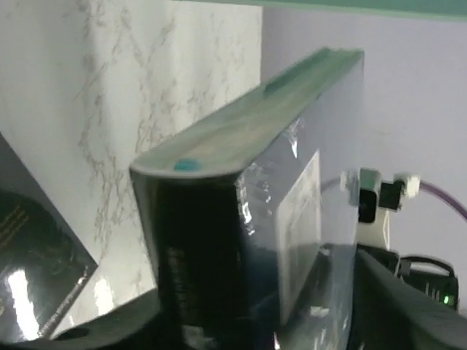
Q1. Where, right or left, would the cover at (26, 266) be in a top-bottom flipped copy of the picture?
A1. left

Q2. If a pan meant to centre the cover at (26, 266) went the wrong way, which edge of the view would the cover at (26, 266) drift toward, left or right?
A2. left

